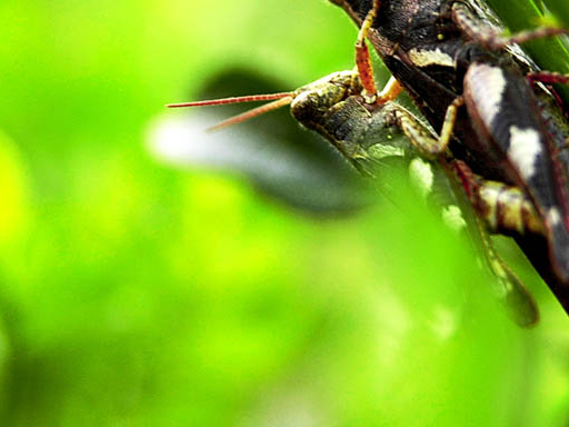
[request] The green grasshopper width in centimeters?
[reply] Around 0.5 cm
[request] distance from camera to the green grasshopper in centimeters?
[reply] Around 9.5 cm
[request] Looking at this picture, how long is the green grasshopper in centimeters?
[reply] Around 2.9 cm
